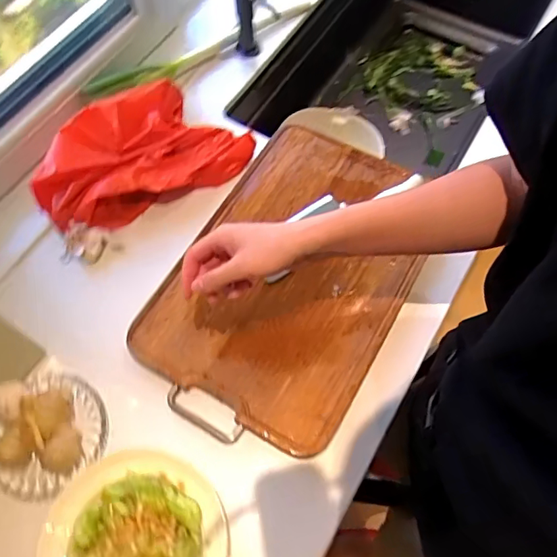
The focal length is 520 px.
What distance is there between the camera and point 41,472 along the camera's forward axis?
24.38 inches

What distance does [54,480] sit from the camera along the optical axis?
61.3cm

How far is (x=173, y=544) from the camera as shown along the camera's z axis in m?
0.54

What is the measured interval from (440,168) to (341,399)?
0.61 m

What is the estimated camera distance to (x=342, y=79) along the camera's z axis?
1166mm

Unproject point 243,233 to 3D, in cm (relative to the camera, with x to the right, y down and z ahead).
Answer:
(-3.6, -4.6, 53.1)

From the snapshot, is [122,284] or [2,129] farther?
[122,284]

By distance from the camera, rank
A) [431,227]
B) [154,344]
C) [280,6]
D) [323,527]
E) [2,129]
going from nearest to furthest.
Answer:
[431,227], [323,527], [154,344], [2,129], [280,6]

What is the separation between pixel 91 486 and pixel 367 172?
1.818 ft

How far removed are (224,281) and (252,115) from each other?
0.54 metres

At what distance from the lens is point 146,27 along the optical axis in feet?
2.82

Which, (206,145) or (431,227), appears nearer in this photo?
(431,227)

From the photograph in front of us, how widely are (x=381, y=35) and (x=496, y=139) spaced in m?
0.53

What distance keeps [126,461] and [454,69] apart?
3.574ft

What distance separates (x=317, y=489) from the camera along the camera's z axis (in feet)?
2.03

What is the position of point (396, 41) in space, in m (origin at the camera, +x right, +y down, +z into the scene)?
(0.280, -0.563, 1.235)

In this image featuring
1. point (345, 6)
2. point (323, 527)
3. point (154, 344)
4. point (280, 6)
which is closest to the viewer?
point (323, 527)

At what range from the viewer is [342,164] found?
783 mm

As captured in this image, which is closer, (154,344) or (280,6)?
(154,344)

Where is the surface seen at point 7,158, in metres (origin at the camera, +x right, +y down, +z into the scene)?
(-0.391, -0.173, 0.751)

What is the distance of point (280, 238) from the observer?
1.732 ft

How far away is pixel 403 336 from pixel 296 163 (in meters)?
0.30

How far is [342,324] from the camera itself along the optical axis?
2.233ft
